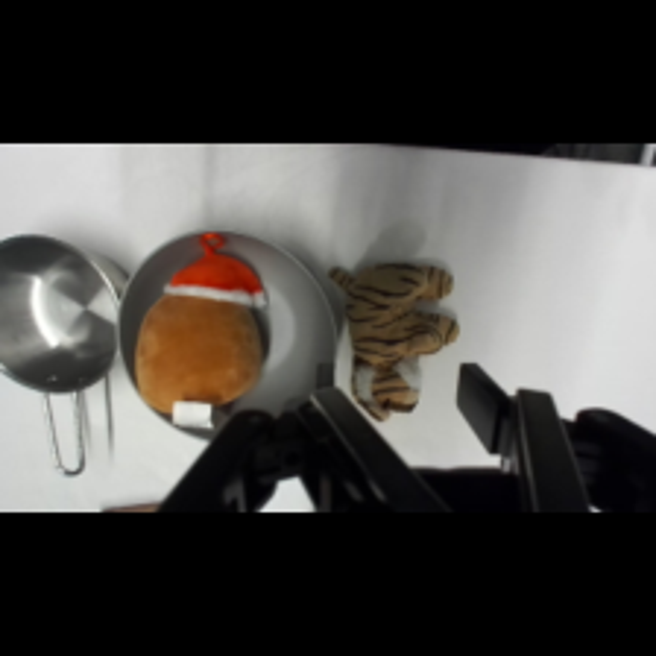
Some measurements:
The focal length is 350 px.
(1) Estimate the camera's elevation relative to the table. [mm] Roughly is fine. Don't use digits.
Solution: three hundred thirty millimetres
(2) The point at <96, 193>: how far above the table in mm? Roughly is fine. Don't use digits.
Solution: zero millimetres
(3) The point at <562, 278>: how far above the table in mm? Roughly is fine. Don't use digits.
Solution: zero millimetres
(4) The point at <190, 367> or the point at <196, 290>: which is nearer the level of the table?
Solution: the point at <196, 290>
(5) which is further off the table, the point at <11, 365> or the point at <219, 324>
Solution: the point at <219, 324>
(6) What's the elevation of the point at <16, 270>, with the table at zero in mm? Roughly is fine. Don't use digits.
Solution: twenty millimetres
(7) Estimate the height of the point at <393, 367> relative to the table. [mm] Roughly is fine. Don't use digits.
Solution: fifty millimetres
